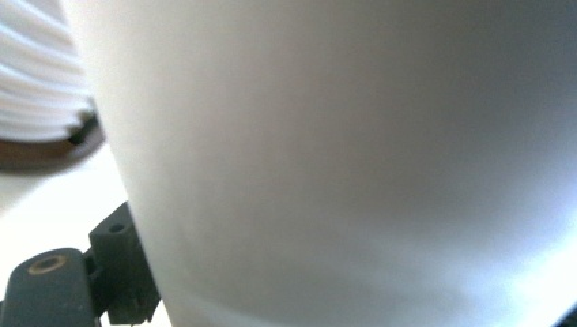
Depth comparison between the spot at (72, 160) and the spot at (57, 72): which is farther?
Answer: Probably the spot at (72, 160).
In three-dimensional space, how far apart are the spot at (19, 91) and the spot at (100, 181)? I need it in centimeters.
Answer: Approximately 6.6 cm.
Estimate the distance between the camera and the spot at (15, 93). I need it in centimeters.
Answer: Estimated at 11.2 cm.
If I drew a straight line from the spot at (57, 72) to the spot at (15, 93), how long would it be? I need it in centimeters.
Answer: Close to 1.8 cm.
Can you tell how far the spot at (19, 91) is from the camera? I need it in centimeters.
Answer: Estimated at 11.2 cm.
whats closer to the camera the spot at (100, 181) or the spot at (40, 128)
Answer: The spot at (40, 128).
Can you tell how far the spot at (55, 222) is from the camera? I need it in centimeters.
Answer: Roughly 14.0 cm from the viewpoint.
